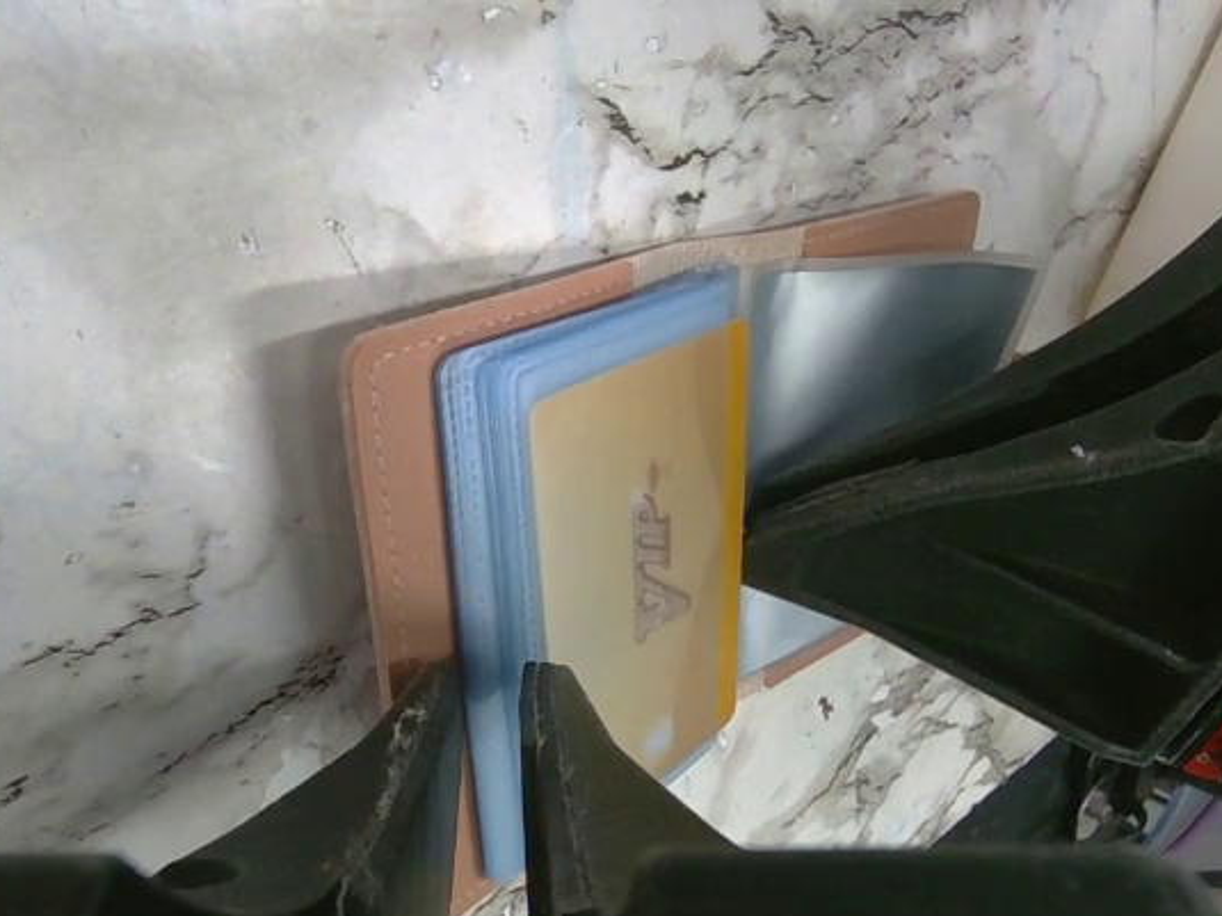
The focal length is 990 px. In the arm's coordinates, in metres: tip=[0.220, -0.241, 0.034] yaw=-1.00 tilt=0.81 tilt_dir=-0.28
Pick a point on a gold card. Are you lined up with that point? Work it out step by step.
Gold card: at (640, 432)
Spot straight below the gripper: (478, 672)
Error right in the picture ≈ 0.033 m
Error up in the picture ≈ 0.032 m
Picture right, in the arm's axes = (cos(yaw), sin(yaw)) = (cos(-1.00), sin(-1.00)) = (0.540, -0.841)
Picture up, in the arm's axes = (-sin(yaw), cos(yaw)) = (0.841, 0.540)
Move = error right × picture right + error up × picture up = 0.033 × (0.540, -0.841) + 0.032 × (0.841, 0.540) = (0.045, -0.010) m
Goal = tip + move = (0.220, -0.241) + (0.045, -0.010) = (0.265, -0.251) m
Distance to move = √(0.045² + (-0.010)²) = 0.046 m
Lined up (within 0.02 m)? 0.046 ≥ 0.02, so no
